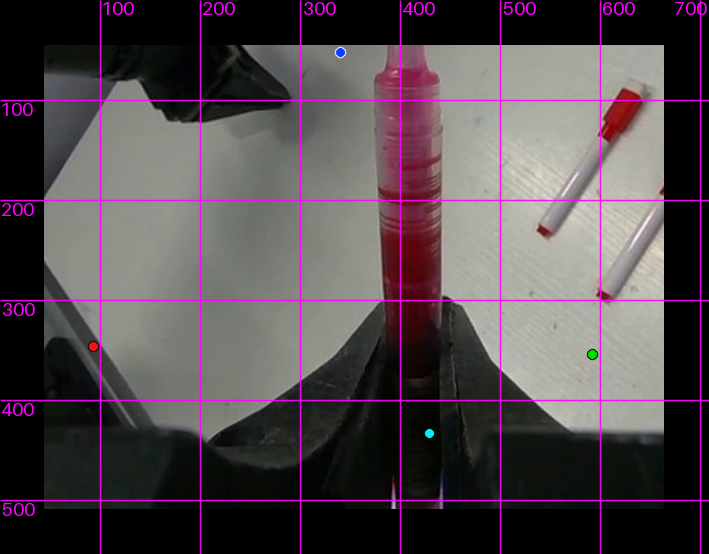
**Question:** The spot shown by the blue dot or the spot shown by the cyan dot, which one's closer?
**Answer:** spot shown by the cyan dot

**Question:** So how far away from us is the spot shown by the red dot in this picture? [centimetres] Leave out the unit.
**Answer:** 62.7

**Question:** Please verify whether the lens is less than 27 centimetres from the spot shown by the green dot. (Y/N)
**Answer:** N

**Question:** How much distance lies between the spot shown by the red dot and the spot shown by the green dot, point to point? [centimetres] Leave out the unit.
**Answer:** 45.6

